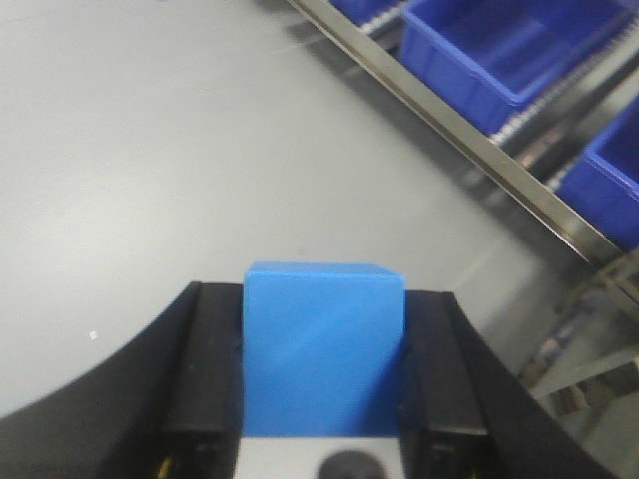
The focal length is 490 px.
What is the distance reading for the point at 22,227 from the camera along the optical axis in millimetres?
1165

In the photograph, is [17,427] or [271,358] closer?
[17,427]

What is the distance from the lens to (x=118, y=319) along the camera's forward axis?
1.11 metres

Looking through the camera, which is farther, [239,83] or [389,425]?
[239,83]

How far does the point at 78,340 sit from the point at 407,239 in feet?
2.67

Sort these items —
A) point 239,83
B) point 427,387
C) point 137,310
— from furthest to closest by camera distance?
point 239,83 > point 137,310 > point 427,387

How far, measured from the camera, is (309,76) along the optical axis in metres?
1.55

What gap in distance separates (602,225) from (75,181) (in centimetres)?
128.2

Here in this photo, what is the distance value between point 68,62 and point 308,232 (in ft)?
2.82

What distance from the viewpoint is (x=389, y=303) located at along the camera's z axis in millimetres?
113

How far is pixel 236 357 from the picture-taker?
102 mm

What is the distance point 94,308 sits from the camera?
3.614 ft

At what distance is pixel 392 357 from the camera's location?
115 millimetres

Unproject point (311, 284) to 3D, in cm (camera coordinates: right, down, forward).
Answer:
(0.1, 1.5, 11.3)

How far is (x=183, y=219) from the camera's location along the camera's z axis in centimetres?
126.5

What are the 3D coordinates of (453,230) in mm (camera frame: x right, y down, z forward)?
(389, 33, 1320)

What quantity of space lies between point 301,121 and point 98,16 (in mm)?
708

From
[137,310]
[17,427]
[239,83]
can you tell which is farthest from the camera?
[239,83]

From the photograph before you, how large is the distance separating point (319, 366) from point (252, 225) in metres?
1.19

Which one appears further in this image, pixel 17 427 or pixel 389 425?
pixel 389 425

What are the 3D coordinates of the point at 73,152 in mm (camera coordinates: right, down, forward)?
(-607, -170, 1283)

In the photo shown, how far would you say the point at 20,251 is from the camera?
1.13 m

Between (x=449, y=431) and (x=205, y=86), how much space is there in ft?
5.01
